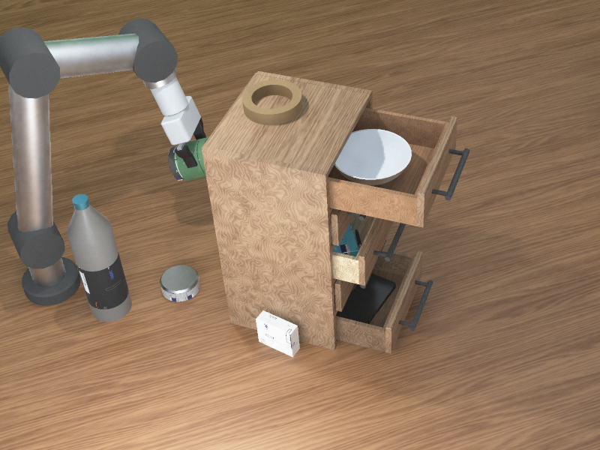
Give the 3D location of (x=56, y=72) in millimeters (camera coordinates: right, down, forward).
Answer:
(-445, -279, 1720)

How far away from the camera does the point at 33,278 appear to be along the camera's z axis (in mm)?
2040

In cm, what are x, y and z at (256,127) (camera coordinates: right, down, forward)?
(-7.8, -17.6, 170.0)

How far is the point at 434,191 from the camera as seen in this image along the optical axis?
5.308ft

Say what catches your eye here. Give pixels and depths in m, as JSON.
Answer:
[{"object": "phone", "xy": [367, 299], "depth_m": 1.974}, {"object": "bowl", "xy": [373, 157], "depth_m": 1.750}]

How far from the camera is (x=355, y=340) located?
1.892 meters

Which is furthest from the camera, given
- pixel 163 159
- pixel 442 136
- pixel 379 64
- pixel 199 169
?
pixel 379 64

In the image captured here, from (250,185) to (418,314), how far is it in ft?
1.525

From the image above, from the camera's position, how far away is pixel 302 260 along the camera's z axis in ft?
5.776

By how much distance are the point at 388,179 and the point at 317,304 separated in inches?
12.52

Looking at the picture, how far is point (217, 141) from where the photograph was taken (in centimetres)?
167.8

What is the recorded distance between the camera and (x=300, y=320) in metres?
1.885

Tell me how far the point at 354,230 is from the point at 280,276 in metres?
0.182

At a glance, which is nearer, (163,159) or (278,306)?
(278,306)

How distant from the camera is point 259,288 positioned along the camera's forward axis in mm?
1865

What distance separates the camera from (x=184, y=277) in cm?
203.7

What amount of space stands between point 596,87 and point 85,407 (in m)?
1.560

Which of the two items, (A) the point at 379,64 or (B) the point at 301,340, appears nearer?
(B) the point at 301,340
